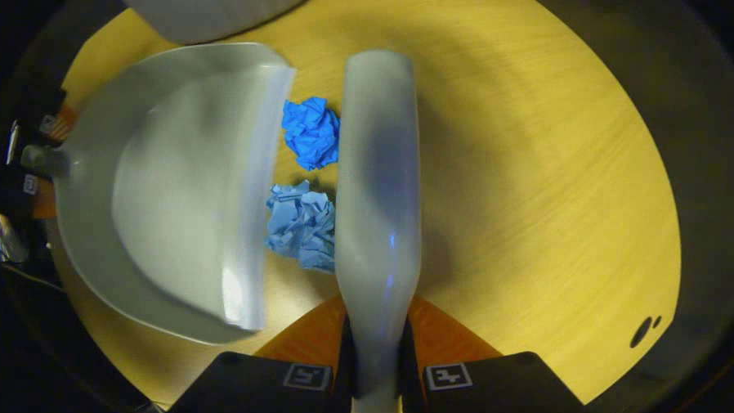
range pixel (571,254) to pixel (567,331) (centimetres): 8.2
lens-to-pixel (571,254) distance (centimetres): 15.2
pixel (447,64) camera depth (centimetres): 15.5
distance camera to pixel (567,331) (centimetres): 14.8
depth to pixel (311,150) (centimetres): 13.3
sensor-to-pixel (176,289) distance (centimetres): 14.3
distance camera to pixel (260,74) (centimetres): 15.0
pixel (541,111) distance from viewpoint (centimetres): 15.7
